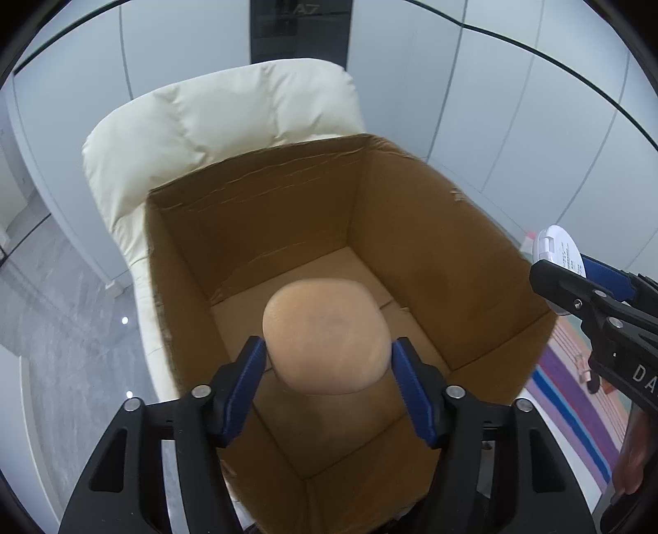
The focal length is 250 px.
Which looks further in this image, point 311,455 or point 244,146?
point 244,146

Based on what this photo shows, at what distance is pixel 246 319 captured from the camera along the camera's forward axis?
1.150 ft

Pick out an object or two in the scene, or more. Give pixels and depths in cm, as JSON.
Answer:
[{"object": "tan rounded sponge", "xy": [327, 335], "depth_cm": 11.5}, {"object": "open cardboard box", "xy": [411, 230], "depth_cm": 30.3}]

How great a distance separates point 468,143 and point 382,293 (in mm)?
1309

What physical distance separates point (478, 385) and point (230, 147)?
478 millimetres

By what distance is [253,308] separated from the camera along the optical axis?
36.3 centimetres

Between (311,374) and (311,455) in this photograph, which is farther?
(311,455)

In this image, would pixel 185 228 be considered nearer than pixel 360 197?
Yes

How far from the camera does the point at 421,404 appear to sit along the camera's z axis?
7.1cm

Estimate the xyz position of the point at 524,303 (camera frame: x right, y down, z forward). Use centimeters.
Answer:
(19.6, 2.6, 19.4)

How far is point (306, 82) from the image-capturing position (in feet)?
1.18

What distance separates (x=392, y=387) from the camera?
12.13 inches

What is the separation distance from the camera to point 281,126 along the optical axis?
397 mm

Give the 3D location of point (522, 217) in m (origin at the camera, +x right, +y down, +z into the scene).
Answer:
(1.077, -0.329, 1.055)

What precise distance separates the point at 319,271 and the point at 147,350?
0.931 ft

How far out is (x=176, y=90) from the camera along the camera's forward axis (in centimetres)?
26.4

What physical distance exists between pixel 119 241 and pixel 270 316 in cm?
31.7

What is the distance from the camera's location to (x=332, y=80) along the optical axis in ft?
1.21
